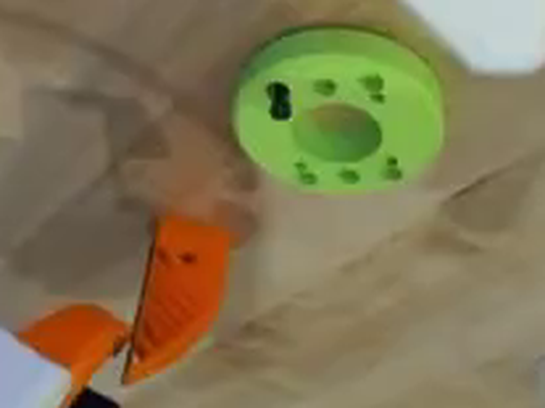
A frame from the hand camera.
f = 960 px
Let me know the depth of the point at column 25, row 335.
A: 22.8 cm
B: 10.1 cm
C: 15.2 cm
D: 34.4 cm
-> D
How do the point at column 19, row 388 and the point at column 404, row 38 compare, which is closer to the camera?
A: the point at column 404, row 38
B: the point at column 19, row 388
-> B
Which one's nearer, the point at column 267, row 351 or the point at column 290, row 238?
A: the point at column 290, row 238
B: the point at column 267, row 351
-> A
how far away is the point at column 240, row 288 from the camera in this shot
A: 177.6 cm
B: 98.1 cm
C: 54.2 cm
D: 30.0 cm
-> C
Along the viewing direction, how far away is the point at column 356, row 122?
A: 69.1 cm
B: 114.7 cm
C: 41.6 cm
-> C
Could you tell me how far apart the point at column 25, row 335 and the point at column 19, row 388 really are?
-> 2.7 cm
